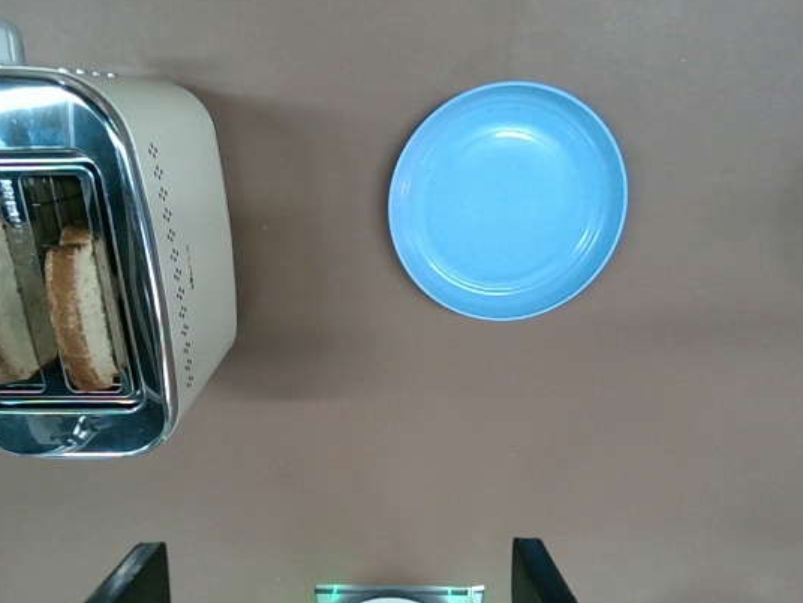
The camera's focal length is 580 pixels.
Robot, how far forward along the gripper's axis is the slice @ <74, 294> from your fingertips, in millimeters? Around 170 mm forward.
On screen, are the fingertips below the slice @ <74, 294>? Yes.
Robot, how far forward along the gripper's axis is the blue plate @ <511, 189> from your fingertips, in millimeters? Around 345 mm forward.
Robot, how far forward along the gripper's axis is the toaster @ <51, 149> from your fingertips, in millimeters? Around 170 mm forward.
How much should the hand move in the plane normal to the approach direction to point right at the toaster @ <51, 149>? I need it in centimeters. Move 17.3 cm left and 15.0 cm up.
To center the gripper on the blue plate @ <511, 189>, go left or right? Hmm, right.
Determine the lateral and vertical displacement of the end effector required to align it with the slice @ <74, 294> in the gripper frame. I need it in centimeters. Shift 16.4 cm left and 6.9 cm up.
